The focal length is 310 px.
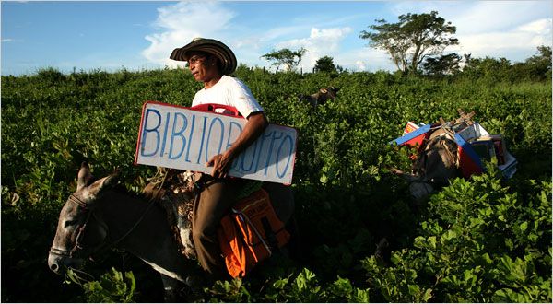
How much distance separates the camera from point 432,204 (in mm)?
3457

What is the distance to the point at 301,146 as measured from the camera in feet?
20.6

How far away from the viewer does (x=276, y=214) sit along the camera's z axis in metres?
2.95

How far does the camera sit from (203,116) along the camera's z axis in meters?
2.44

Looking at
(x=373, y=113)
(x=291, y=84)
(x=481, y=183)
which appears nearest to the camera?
(x=481, y=183)

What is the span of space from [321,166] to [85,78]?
16.1 meters

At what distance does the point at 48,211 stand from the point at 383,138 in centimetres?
545

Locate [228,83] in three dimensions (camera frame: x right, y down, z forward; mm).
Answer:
(-400, -568, 2584)

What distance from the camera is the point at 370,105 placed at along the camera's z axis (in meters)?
9.94

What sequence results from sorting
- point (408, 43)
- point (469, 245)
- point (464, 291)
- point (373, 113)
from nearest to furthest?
1. point (464, 291)
2. point (469, 245)
3. point (373, 113)
4. point (408, 43)

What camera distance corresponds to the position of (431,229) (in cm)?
300

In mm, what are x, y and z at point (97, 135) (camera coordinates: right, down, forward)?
(-3282, -295, 5719)

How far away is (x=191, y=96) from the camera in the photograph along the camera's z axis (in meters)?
11.4

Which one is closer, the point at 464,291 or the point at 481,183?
the point at 464,291

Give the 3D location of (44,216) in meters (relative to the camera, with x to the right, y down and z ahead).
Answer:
(-2.57, 0.72, 3.46)

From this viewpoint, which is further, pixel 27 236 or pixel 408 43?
pixel 408 43

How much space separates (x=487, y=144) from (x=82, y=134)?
6.79 metres

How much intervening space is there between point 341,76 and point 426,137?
16405 mm

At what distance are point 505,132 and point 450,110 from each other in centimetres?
186

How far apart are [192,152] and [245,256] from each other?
3.14 feet

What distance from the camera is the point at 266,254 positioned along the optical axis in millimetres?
2664

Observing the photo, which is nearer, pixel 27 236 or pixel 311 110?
pixel 27 236

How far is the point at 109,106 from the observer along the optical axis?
10.3m
